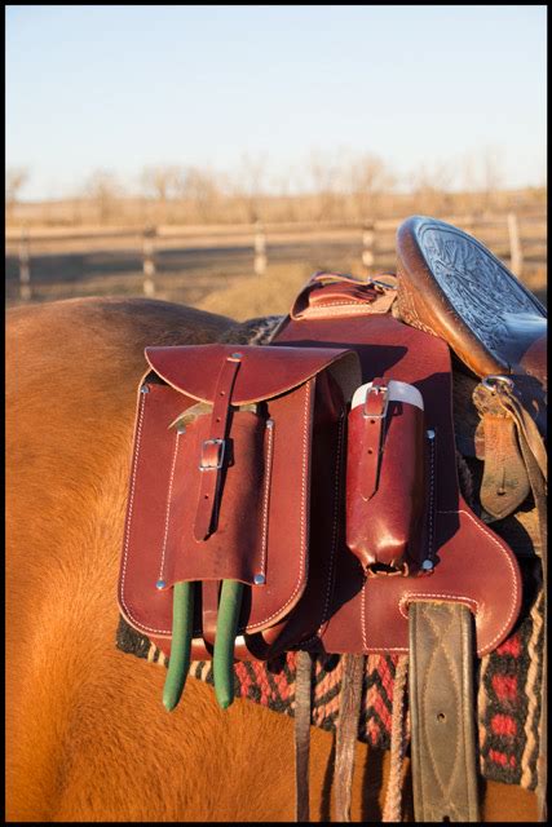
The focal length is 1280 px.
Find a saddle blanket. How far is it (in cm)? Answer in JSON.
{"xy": [493, 701], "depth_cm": 108.9}
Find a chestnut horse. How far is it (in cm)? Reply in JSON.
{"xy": [73, 609], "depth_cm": 127.6}
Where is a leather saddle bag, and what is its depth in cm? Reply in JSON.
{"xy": [235, 487], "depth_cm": 107.9}
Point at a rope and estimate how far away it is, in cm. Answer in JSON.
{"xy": [397, 744], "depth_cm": 108.8}
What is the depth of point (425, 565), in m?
1.09
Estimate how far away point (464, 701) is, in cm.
107.6
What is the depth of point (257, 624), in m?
1.06
